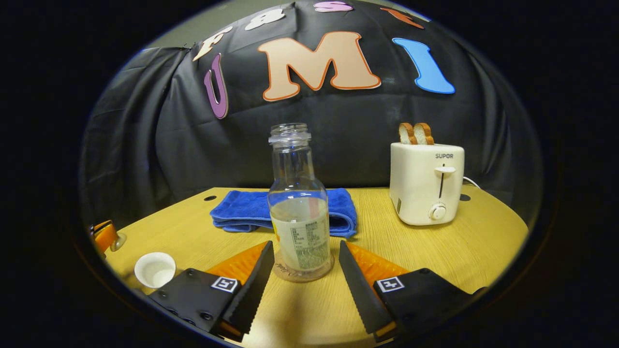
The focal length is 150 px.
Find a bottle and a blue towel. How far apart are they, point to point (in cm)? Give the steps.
Bottle: pixel (297, 198), depth ≈ 13.0 cm
Blue towel: pixel (239, 215), depth ≈ 27.6 cm
Difference in the image plane ≈ 14.7 cm
Depth difference = 27.6 - 13.0 = 14.6 cm
Distance = √(difference in the image plane² + depth difference²) = √(14.7² + 14.6²) = 20.7 cm
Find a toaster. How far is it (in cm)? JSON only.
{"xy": [426, 174], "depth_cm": 19.4}
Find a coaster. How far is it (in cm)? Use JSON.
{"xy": [295, 276], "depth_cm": 15.5}
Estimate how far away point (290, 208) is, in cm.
12.9
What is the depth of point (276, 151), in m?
0.134
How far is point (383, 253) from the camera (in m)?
0.189
